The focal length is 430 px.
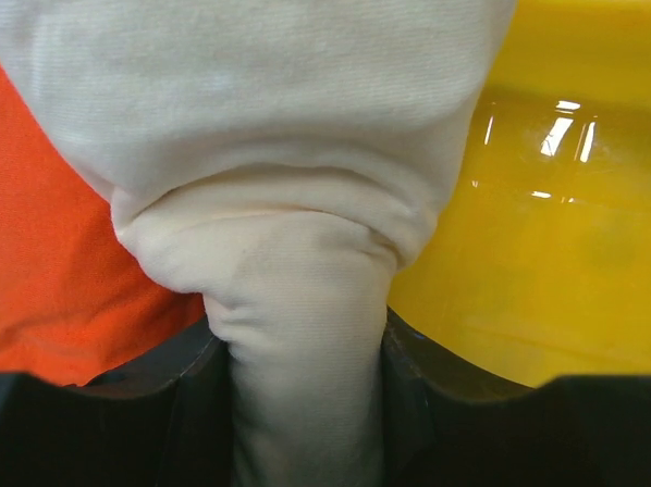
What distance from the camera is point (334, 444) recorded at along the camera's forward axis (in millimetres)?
93

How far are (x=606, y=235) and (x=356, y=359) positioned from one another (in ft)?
0.34

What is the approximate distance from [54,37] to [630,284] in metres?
0.17

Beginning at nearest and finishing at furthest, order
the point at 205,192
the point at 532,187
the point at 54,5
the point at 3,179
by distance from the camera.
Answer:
the point at 54,5, the point at 205,192, the point at 3,179, the point at 532,187

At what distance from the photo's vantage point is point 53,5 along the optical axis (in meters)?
0.07

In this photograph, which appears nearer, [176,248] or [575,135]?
[176,248]

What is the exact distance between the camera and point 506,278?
15.1 centimetres

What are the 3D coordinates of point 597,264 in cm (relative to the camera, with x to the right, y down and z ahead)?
(9.1, 0.7, 14.5)

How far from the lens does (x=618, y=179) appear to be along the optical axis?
139 millimetres

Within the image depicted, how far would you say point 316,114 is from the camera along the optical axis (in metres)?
0.07

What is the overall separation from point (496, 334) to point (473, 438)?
0.11 meters

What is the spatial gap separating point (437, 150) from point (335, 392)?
0.178 ft

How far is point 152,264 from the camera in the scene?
0.287ft

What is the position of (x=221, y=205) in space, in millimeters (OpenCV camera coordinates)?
(-21, -8, 86)

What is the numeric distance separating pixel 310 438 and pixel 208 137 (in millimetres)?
66

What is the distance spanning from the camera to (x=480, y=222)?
15.0 centimetres

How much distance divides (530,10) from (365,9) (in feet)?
0.25

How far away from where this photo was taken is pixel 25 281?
127 mm

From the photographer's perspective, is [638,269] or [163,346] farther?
[638,269]

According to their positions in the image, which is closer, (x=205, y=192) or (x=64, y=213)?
(x=205, y=192)

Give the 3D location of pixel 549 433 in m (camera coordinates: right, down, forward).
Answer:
(0.019, 0.016, 0.036)

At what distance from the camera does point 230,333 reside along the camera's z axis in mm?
89

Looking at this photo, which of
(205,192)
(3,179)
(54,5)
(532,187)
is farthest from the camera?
(532,187)
